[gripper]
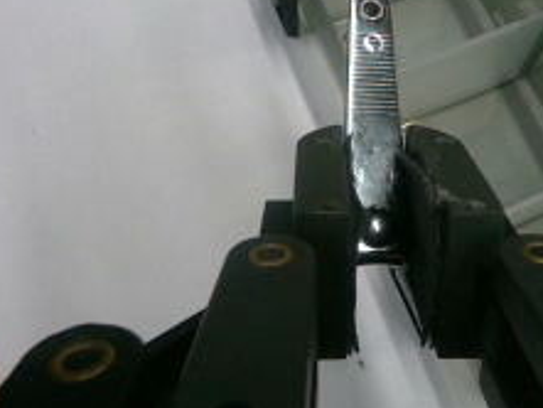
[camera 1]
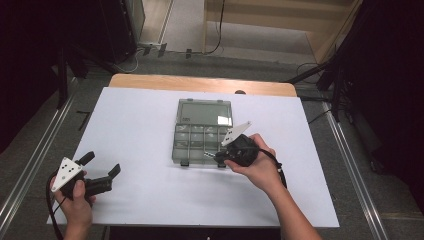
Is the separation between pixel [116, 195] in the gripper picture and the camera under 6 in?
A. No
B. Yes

A. No

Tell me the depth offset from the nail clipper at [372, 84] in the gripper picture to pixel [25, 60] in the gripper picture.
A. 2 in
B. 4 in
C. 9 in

B. 4 in

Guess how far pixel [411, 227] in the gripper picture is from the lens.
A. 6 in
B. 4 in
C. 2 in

B. 4 in

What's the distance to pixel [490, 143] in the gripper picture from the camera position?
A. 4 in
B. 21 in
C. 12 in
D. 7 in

D. 7 in

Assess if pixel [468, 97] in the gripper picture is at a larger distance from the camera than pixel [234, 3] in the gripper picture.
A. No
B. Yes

A. No

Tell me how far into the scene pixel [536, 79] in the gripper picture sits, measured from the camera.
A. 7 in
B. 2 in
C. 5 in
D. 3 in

A. 7 in

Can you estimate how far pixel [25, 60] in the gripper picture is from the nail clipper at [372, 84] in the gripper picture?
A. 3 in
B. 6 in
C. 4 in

B. 6 in

